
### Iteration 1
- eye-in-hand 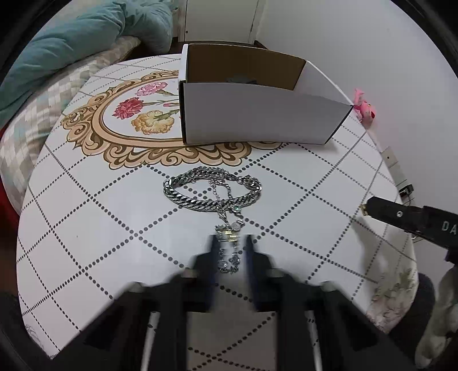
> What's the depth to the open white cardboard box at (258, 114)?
0.148 m
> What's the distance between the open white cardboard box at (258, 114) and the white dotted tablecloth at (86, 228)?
0.188 m
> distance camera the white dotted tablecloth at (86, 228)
0.115 m

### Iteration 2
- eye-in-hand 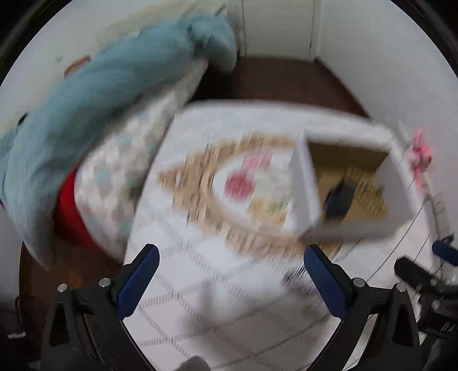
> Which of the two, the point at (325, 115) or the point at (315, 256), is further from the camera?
the point at (325, 115)
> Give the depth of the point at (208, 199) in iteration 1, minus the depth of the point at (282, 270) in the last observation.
-0.051 m

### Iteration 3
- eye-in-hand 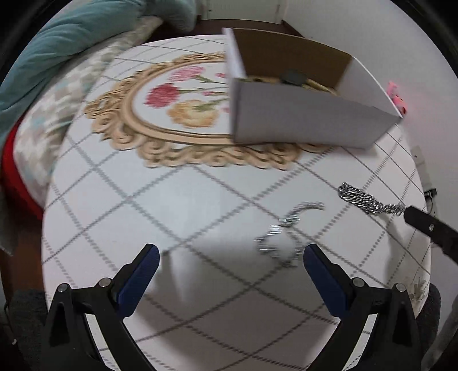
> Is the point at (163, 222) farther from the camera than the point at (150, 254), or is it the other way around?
the point at (163, 222)
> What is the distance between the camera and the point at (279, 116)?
0.126 m
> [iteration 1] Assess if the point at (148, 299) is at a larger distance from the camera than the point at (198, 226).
no
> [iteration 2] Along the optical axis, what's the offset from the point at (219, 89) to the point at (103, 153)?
-0.929 m
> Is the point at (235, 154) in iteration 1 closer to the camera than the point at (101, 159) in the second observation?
yes
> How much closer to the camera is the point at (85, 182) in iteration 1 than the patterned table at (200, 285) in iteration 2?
0.063 m
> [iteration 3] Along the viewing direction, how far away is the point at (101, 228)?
0.127 m
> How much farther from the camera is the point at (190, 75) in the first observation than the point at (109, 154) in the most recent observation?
0.047 m
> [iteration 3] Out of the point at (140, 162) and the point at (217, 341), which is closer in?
the point at (217, 341)
